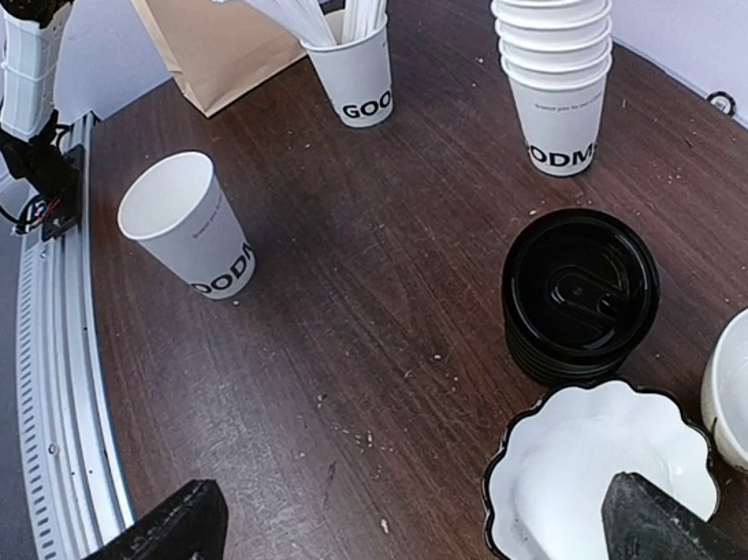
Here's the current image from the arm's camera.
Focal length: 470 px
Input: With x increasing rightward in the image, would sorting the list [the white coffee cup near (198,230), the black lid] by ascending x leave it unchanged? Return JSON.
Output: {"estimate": "yes"}
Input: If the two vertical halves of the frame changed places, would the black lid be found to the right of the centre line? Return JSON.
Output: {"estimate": "no"}
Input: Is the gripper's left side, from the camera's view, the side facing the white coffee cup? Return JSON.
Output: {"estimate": "yes"}
